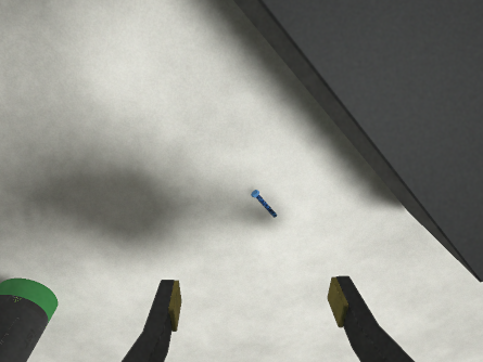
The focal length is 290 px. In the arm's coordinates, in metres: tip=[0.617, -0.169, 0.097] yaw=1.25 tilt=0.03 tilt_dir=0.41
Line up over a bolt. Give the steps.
Bolt: pixel (263, 203)
Where the gripper would land: (245, 224)
Offset right in the picture: about 0.010 m
Offset up in the picture: about 0.019 m
Picture right, in the arm's axes = (cos(yaw), sin(yaw)) = (cos(1.25), sin(1.25)) = (0.315, 0.949)
Picture up, in the arm's axes = (-sin(yaw), cos(yaw)) = (-0.949, 0.315)
Move = offset right * picture right + offset up * picture up = 0.010 * (0.315, 0.949) + 0.019 * (-0.949, 0.315) = (-0.015, 0.015) m
New position = tip + move = (0.617, -0.169) + (-0.015, 0.015) = (0.602, -0.154) m
Length of the move = sqrt((-0.015)^2 + 0.015^2) = 0.021 m
Lined up already (within 0.02 m)? 0.021 >= 0.02, so no
